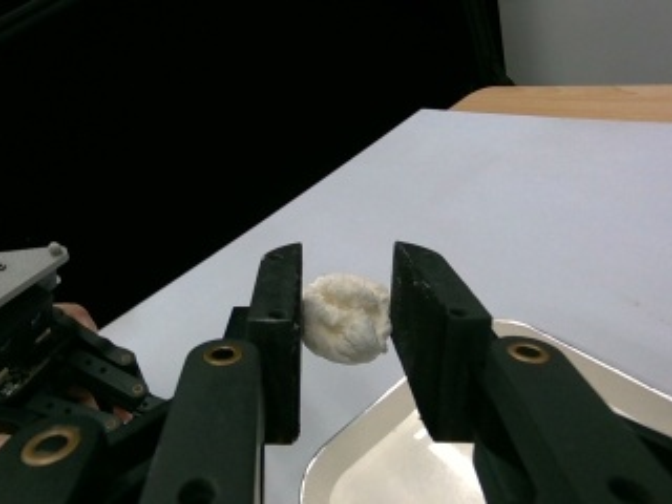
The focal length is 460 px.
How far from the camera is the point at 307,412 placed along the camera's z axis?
0.928ft

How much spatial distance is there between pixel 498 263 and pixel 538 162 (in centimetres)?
12.7

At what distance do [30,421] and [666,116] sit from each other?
49.6cm

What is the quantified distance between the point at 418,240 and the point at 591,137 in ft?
0.550

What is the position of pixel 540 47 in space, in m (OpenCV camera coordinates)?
(0.484, -0.486, 1.105)

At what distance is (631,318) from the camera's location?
0.244m

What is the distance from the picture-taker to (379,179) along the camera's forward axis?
49.9cm

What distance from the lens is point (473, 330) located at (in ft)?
0.242

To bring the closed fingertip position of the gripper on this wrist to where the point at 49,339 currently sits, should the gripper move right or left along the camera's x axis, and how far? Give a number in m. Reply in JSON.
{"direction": "left", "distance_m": 0.144}

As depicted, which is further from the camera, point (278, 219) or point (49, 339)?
point (278, 219)

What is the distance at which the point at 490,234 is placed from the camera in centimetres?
34.6

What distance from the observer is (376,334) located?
9.1 cm

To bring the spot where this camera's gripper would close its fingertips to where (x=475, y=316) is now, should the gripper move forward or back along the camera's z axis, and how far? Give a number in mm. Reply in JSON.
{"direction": "back", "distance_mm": 39}

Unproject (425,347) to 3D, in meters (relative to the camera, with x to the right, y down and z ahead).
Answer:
(0.016, 0.017, 0.081)

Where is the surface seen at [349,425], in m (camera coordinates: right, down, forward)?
(0.007, 0.091, 0.240)

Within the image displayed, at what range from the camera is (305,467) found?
253 millimetres

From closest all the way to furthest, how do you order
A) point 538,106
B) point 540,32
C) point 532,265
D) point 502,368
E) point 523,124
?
point 502,368, point 532,265, point 523,124, point 538,106, point 540,32

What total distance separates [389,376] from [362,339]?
201 millimetres

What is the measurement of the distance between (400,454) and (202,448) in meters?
0.206

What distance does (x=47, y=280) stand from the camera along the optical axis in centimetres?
20.8

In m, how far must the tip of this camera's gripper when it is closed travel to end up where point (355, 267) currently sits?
0.273

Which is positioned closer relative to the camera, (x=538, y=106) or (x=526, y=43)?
(x=538, y=106)

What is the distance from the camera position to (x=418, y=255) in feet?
0.322

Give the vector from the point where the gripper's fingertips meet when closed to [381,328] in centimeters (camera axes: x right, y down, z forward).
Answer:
(0.7, 0.9, -2.1)

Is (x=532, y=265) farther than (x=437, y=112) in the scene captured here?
No

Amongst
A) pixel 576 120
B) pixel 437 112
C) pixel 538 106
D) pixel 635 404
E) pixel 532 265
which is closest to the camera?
pixel 635 404

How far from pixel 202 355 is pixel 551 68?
1.253 m
